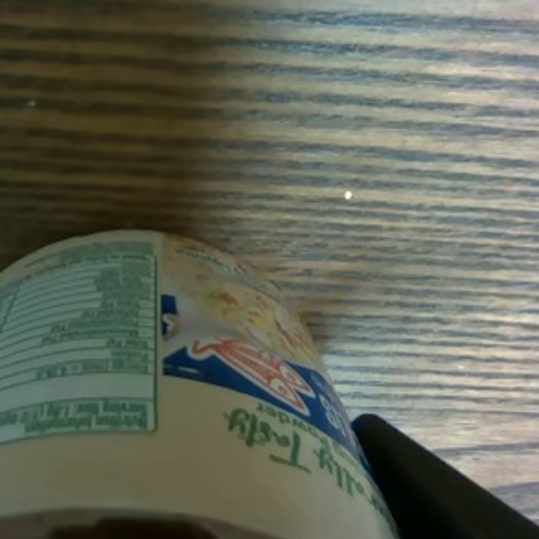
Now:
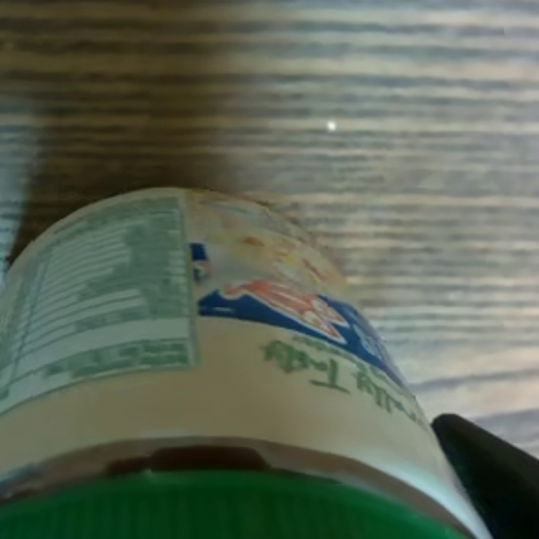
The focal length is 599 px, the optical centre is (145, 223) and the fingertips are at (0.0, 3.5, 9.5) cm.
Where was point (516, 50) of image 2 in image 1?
[532, 130]
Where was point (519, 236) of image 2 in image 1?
[529, 310]
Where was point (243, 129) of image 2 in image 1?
[258, 193]
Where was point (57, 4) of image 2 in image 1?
[82, 66]
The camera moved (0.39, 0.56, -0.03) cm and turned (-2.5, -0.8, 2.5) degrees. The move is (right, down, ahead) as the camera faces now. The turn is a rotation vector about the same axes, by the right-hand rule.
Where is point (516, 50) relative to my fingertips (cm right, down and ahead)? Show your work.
Match in image 1: (532, 130)
Lens distortion: small
Corrected for the turn = (532, 130) rotated by (2.5, 0.8, -2.5) degrees = (542, 85)
Disparity in y = 85 - 50 = 35 px
Pixels from centre = 85 - 223 = -138 px
Depth = (focal length * move down - pixels from centre * move ahead) / disparity = (599 * 0.56 - (-138) * (-0.03)) / 35 = (335.44 - 4.14) / 35 = 331.3 / 35 = 9.5 cm
Right of the camera = (x - centre x) * depth / focal length = (516 - 145) * 9.5 / 599 = 5.9 cm
Down from the camera = (y - centre y) * depth / focal length = (50 - 223) * 9.5 / 599 = -2.7 cm
Offset = (right, down, depth) - fingertips = (5.9, -2.7, 9.5) - (0.0, 3.5, 9.5) = (5.9, -6.2, 0.0) cm
If I closed now, would that point be between the fingertips? no
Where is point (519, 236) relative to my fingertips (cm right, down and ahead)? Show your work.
Match in image 1: (529, 310)
Lens distortion: small
Corrected for the turn = (529, 310) rotated by (2.5, 0.8, -2.5) degrees = (542, 267)
Disparity in y = 267 - 236 = 31 px
Pixels from centre = 267 - 223 = 44 px
Depth = (focal length * move down - pixels from centre * move ahead) / disparity = (599 * 0.56 - 44 * (-0.03)) / 31 = (335.44 - (-1.32)) / 31 = 336.76 / 31 = 10.9 cm
Right of the camera = (x - centre x) * depth / focal length = (519 - 145) * 10.9 / 599 = 6.8 cm
Down from the camera = (y - centre y) * depth / focal length = (236 - 223) * 10.9 / 599 = 0.2 cm
Offset = (right, down, depth) - fingertips = (6.8, 0.2, 10.9) - (0.0, 3.5, 9.5) = (6.8, -3.3, 1.4) cm
If I closed now, would that point be between the fingertips? no
